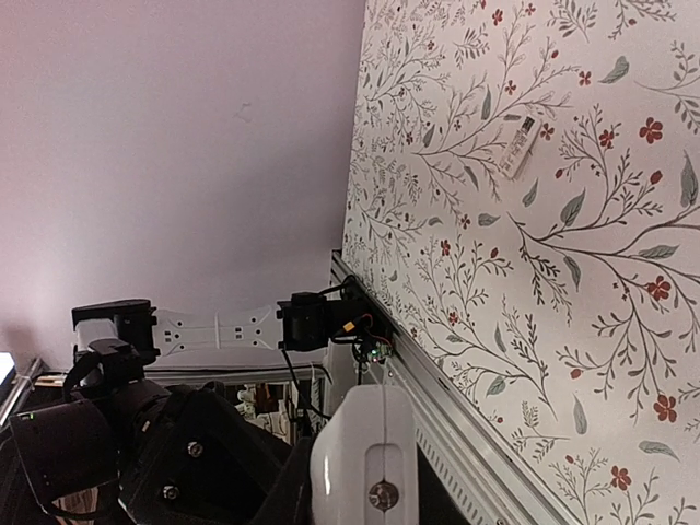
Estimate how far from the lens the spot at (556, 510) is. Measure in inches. About 8.9in
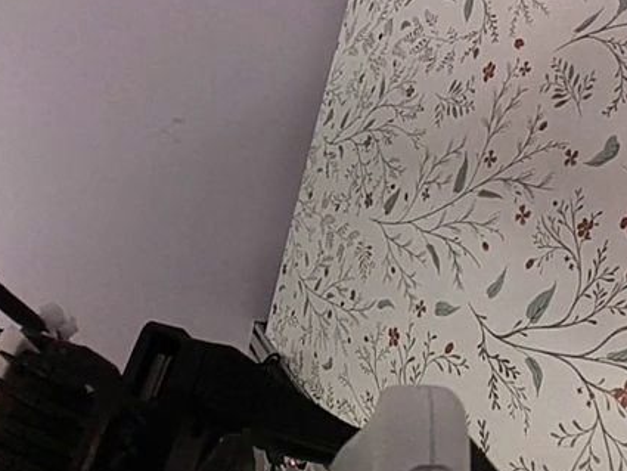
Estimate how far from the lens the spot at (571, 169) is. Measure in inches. About 11.6in
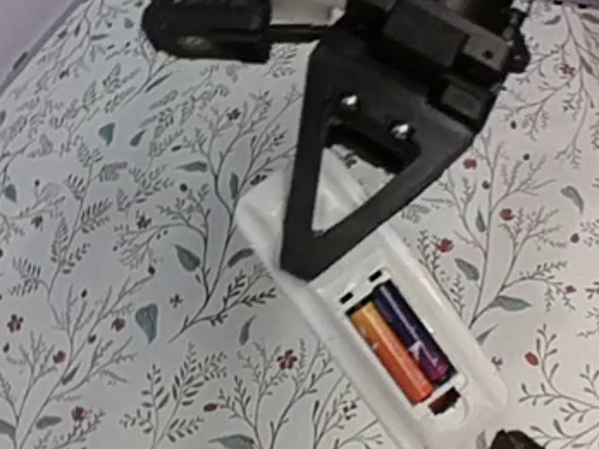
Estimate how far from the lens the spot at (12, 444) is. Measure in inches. About 15.4in
